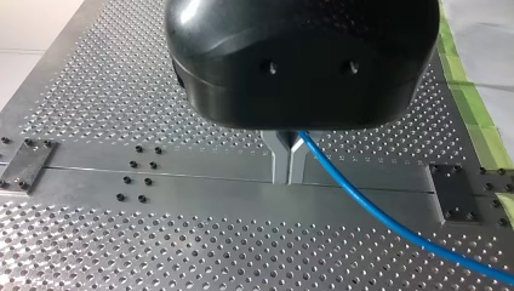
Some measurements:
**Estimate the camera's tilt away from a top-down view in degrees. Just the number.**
42

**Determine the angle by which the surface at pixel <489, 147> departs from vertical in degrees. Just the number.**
90

